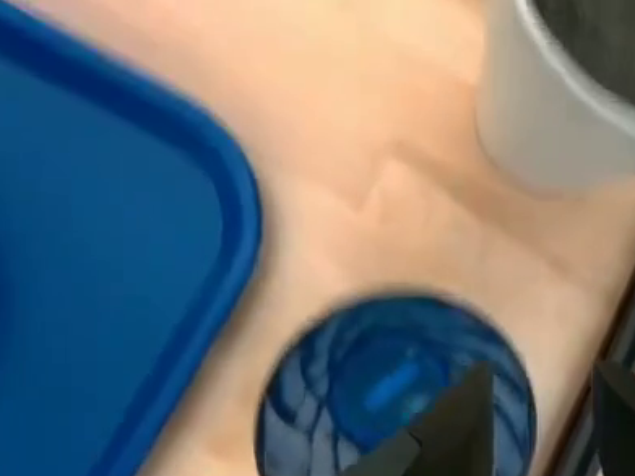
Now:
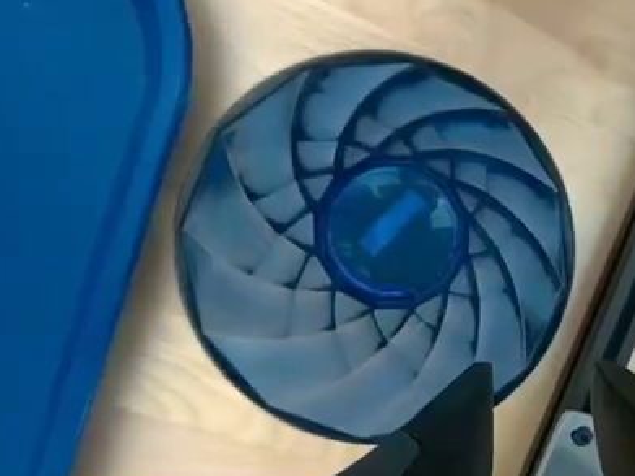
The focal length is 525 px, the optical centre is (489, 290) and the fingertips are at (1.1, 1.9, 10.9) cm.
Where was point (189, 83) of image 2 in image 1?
[257, 262]
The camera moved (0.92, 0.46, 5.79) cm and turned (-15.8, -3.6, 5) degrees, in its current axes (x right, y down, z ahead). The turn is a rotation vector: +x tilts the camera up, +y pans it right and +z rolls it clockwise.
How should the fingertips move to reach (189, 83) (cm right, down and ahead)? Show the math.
In image 1: (257, 262)
Lens distortion: small
Without the rotation = (257, 262) rotated by (15.8, 3.6, -5) degrees = (277, 134)
Disparity in x = 277 - 189 = 88 px
Pixels from centre = 277 - 489 = -212 px
Depth = (focal length * move right - pixels from centre * move ahead) / disparity = (525 * 0.92 - (-212) * 5.79) / 88 = (483 - (-1227.48)) / 88 = 1710.48 / 88 = 19.4 cm
Right of the camera = (x - centre x) * depth / focal length = (189 - 489) * 19.4 / 525 = -11.1 cm
Down from the camera = (y - centre y) * depth / focal length = (83 - 290) * 19.4 / 525 = -7.6 cm
Offset = (right, down, depth) - fingertips = (-11.1, -7.6, 19.4) - (1.1, 1.9, 10.9) = (-12.2, -9.5, 8.5) cm
Is that point where the fingertips would close? no
